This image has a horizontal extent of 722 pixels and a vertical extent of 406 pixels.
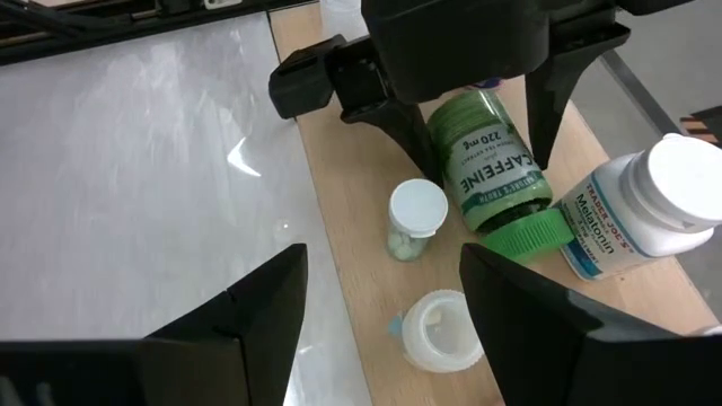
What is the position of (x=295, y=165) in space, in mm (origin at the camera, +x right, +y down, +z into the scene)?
(-73, -42, 418)

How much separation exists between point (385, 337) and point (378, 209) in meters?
0.077

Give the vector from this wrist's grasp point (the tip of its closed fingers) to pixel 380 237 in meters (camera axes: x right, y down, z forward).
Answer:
(0.003, 0.003, 0.116)

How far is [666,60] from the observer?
1567 mm

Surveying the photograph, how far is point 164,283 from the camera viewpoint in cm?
36.3

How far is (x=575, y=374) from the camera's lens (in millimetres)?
61

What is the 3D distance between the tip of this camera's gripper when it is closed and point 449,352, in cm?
5.8

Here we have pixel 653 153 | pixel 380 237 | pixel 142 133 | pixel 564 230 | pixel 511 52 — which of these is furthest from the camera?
pixel 142 133

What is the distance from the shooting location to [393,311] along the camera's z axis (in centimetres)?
20.6

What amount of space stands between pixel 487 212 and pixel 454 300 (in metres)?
0.059

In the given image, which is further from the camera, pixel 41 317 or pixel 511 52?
pixel 41 317

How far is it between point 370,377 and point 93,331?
11.81 inches

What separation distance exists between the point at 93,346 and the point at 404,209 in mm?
141

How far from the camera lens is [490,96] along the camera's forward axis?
0.702 ft

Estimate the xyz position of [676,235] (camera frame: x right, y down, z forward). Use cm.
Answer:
(13.5, 1.4, 15.5)

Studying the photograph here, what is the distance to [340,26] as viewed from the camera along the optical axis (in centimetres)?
24.3

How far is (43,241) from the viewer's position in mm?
383

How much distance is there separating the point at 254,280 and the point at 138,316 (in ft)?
1.124

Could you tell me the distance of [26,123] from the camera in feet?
1.473

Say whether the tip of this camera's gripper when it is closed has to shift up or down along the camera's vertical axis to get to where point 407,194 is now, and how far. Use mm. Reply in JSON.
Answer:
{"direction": "up", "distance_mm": 22}

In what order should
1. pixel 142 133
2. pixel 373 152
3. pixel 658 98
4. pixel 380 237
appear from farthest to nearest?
1. pixel 658 98
2. pixel 142 133
3. pixel 373 152
4. pixel 380 237

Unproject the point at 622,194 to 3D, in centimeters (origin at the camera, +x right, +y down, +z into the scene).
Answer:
(11.9, -0.4, 16.4)

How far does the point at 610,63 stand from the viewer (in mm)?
1571

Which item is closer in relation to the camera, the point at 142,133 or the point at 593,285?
the point at 593,285

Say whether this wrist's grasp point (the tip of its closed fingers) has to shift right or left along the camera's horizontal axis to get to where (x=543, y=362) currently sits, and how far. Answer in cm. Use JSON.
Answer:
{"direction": "right", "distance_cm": 2.4}

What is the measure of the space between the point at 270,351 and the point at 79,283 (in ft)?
1.298

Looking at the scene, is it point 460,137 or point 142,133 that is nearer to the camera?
point 460,137
